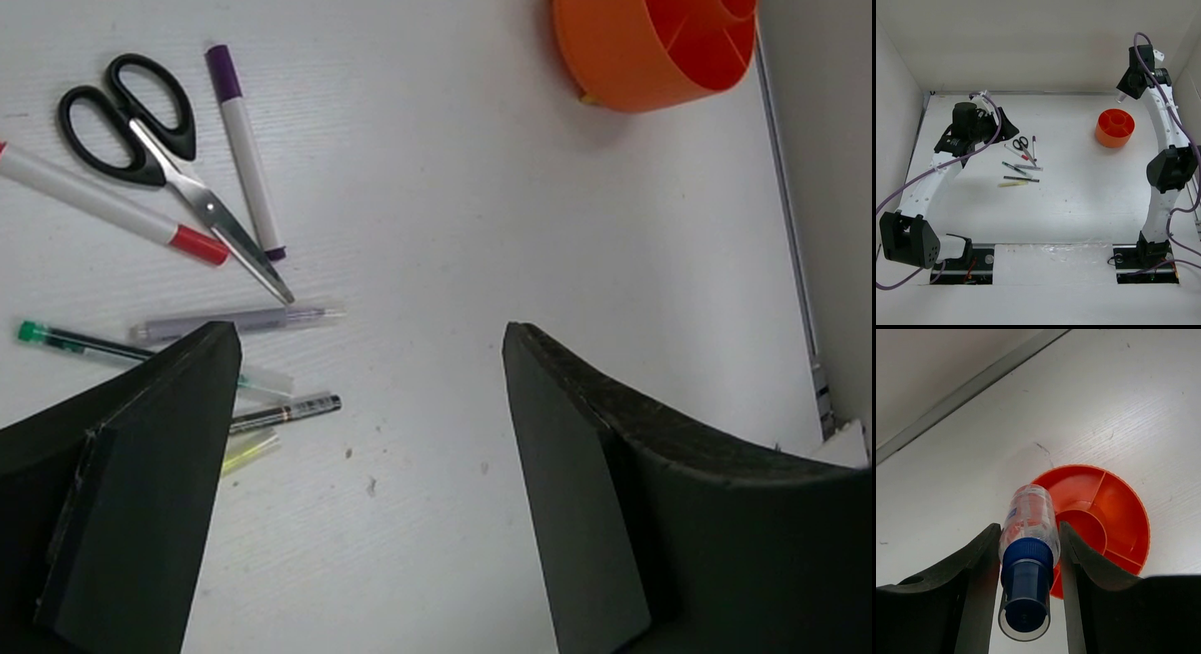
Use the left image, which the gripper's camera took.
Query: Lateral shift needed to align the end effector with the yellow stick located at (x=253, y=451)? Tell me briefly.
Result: That's 0.072 m left.
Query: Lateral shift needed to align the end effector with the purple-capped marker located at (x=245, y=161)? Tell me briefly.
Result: That's 0.077 m left.
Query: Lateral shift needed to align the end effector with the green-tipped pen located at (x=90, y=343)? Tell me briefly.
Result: That's 0.140 m left.
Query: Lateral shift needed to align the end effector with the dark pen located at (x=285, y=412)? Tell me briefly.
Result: That's 0.056 m left.
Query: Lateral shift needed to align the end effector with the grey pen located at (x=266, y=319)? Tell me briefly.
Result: That's 0.065 m left.
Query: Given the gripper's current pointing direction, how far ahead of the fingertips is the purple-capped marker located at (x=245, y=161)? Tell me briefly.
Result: Roughly 0.191 m.
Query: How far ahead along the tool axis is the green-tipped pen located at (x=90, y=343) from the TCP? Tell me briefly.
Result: 0.085 m or so.
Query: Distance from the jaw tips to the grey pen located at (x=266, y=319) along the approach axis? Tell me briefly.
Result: About 0.122 m, forward only.
